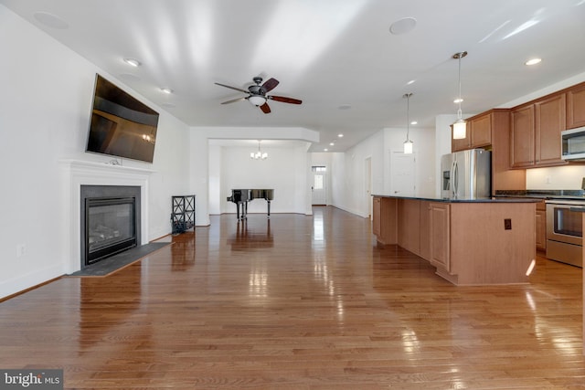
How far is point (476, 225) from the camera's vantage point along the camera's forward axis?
2.56 m

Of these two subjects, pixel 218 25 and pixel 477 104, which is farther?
pixel 477 104

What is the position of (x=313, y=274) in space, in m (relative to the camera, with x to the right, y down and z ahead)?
(0.25, 0.93, 2.91)

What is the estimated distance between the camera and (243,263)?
3.32 m

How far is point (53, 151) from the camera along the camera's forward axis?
2758 millimetres

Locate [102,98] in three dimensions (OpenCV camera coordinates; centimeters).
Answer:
(-239, -122, 313)

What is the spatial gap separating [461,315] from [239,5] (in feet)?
10.5

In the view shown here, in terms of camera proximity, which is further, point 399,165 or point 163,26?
point 399,165

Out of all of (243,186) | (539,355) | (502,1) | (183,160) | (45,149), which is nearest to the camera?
(539,355)

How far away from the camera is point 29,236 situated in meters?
2.49

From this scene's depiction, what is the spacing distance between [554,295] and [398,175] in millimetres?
4633

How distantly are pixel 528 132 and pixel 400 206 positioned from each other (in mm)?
2326

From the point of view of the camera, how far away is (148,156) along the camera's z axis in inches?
176

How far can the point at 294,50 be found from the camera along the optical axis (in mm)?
2900

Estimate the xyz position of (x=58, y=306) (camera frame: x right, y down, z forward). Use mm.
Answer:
(-1997, 954, 2123)

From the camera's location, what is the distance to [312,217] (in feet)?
27.5

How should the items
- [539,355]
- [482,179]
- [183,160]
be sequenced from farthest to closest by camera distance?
[183,160]
[482,179]
[539,355]

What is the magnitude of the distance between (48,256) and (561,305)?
16.4 ft

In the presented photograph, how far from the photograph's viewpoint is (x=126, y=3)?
215 centimetres

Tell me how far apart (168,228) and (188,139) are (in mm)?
2490

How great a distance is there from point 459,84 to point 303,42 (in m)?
2.67

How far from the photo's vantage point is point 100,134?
3.23m
